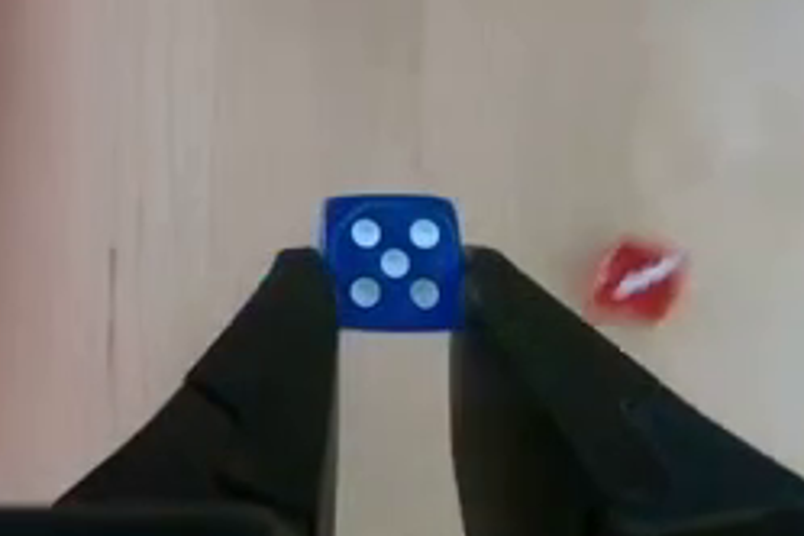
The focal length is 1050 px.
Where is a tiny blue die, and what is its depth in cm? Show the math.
Pixel: (392, 234)
Opposite edges: (327, 263), (463, 263)
Span in the image = 463 - 327 = 136 px
Real span ≈ 1.3 cm
Distance from the camera = focal length * real span / span in the image = 1050 * 1.3 / 136 = 10.0 cm
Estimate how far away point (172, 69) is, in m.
0.225
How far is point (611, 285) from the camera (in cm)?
21.5
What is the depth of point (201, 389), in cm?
7.4
